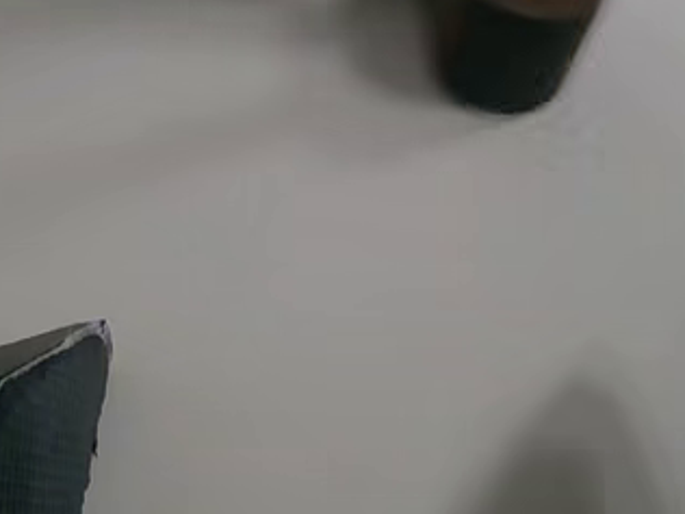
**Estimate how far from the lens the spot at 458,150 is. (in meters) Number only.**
0.137

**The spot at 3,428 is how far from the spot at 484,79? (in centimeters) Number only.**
9.5

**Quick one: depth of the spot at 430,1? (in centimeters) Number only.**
15.0

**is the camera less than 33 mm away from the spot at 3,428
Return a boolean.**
False

